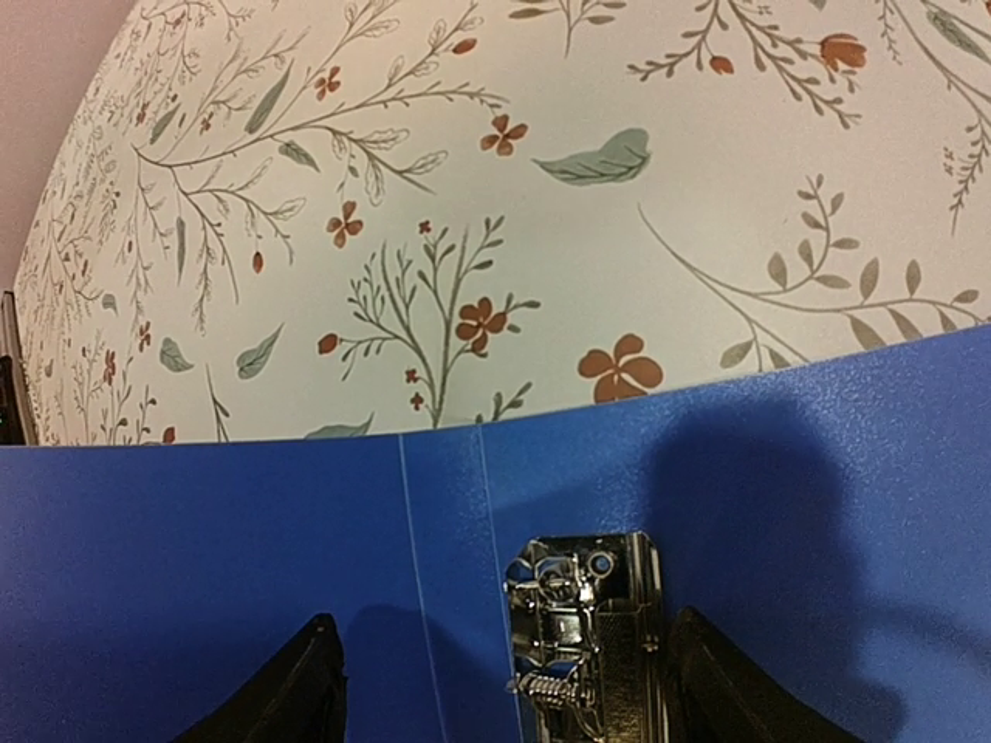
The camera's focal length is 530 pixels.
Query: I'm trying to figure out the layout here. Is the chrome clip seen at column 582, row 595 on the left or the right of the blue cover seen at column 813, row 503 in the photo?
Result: left
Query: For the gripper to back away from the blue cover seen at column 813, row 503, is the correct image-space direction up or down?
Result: down
